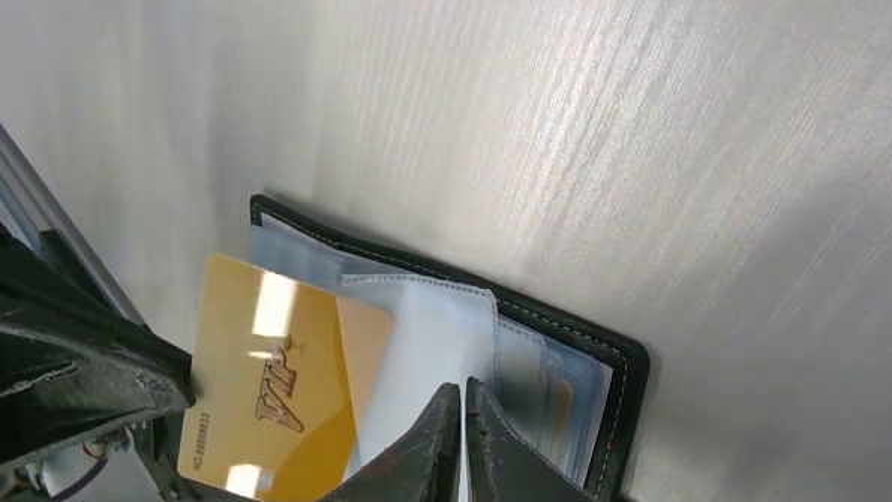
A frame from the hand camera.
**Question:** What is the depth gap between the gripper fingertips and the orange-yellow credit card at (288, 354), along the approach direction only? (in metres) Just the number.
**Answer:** 0.021

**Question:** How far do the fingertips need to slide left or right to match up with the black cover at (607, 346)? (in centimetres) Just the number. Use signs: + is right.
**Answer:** 3.2

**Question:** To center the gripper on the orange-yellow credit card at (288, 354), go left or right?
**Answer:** left

